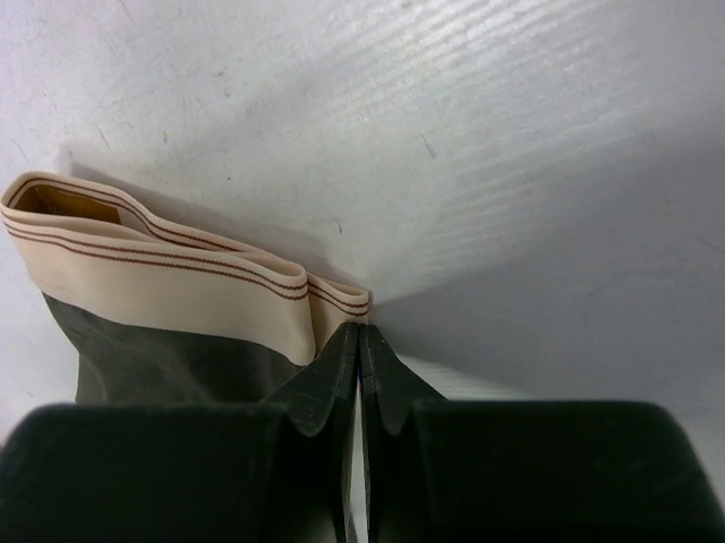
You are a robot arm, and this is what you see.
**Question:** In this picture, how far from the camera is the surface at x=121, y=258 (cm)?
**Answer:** Approximately 15.2 cm.

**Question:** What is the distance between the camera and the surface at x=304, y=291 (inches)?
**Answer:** Approximately 5.8 in.

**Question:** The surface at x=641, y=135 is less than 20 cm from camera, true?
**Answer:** Yes.

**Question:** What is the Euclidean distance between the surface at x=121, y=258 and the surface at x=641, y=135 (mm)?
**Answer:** Approximately 153 mm.

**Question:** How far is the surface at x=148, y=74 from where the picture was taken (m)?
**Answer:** Approximately 0.144 m.

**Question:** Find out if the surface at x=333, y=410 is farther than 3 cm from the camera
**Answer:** Yes.

